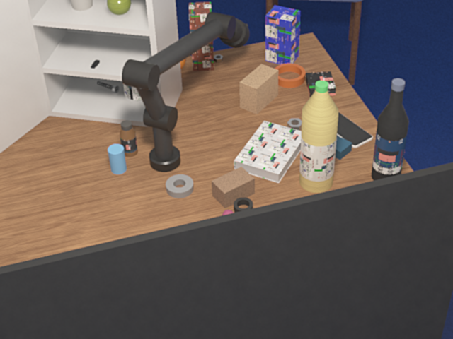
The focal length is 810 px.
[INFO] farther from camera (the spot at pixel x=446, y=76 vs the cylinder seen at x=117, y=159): The spot at pixel x=446, y=76.
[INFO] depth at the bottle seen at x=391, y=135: 1.98 meters.
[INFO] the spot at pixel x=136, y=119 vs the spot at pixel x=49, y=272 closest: The spot at pixel x=49, y=272.
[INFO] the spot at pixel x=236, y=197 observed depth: 2.05 meters.
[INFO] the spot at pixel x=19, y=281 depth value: 1.61 meters.
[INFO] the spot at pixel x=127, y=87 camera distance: 2.35 meters.
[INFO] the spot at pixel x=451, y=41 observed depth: 3.96 meters.
